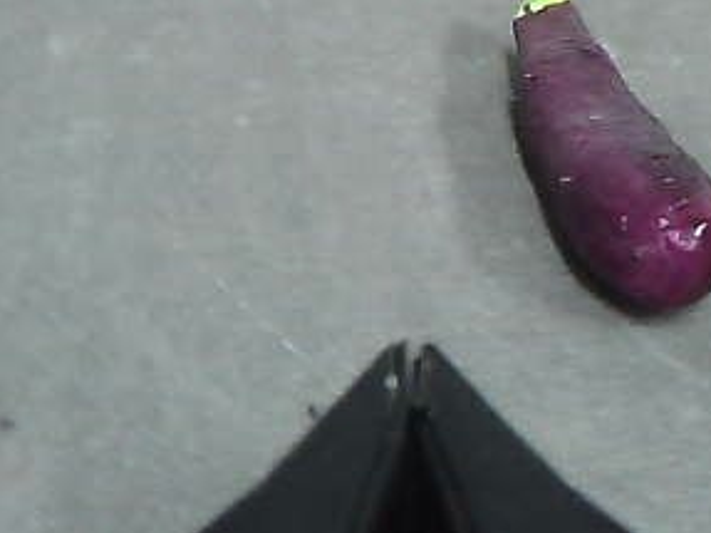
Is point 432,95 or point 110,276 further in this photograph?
point 432,95

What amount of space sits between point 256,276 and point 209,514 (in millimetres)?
80

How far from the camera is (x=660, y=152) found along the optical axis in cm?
31.3

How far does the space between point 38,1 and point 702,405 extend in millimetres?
295

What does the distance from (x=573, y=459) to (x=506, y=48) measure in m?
0.20

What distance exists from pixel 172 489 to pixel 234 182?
0.12 metres

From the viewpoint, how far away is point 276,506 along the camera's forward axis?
0.09m

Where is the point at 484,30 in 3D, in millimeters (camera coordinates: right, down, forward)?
(51, -93, 436)

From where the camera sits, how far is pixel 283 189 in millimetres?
350

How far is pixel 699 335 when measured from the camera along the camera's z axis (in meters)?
0.31

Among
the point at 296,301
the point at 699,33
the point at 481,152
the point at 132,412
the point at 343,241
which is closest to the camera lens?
the point at 132,412

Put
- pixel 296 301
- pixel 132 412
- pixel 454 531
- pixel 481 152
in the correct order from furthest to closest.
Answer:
pixel 481 152 > pixel 296 301 > pixel 132 412 > pixel 454 531

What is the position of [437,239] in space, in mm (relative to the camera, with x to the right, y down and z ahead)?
(24, -8, 334)

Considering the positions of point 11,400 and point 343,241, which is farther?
point 343,241

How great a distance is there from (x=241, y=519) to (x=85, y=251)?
0.24 meters

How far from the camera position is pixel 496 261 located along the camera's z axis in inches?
12.91

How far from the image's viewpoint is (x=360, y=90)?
1.302 feet

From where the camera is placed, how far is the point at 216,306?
1.006 ft

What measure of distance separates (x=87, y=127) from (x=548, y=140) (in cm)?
15.0

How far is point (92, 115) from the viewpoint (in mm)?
376

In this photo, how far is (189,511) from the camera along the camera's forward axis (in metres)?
0.26

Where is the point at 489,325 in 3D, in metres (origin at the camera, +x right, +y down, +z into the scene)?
(0.036, 0.016, 0.306)

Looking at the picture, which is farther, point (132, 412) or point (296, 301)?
point (296, 301)
